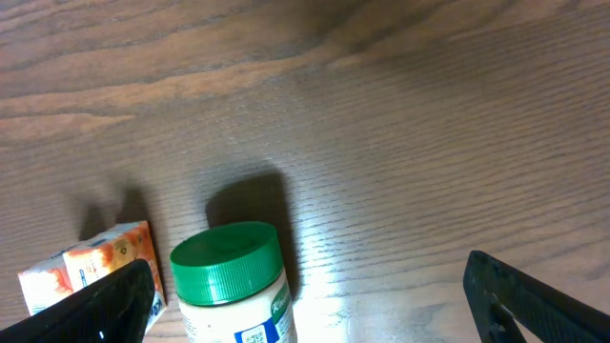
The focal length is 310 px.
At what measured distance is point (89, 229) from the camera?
0.234 metres

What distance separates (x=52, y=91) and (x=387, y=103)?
233mm

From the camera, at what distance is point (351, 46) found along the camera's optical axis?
0.198 metres

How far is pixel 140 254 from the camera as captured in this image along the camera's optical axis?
0.707 ft

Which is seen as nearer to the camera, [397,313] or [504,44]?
[504,44]

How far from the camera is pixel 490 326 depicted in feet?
0.273

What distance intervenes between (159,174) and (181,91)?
6.2 centimetres

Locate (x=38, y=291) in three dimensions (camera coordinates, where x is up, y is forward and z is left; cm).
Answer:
(-7.3, 18.6, 16.0)

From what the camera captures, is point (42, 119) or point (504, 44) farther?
point (42, 119)

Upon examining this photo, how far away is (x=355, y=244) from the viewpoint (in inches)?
8.71

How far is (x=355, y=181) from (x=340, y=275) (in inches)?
2.80

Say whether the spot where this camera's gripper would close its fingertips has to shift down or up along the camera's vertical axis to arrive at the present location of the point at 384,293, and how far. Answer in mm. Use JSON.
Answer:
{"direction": "down", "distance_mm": 56}

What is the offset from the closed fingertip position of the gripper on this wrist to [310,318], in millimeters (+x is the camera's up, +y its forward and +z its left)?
(-78, 139, -6)

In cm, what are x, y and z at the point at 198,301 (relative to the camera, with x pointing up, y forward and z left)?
(-6.9, 16.2, 5.4)

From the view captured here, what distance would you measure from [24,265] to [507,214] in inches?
14.39

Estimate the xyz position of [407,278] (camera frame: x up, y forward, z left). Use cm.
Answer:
(-7.9, 22.3, -7.6)

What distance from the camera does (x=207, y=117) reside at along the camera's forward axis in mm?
213

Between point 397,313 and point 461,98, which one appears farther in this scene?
point 397,313

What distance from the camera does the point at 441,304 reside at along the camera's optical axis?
0.737 feet

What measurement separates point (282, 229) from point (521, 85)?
0.602 feet

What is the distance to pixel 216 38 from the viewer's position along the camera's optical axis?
203mm

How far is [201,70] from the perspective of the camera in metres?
0.207

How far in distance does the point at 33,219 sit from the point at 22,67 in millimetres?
113

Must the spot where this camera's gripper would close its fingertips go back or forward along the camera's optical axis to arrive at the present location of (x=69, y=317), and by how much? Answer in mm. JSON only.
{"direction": "back", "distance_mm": 31}

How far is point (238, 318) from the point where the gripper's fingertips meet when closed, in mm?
83
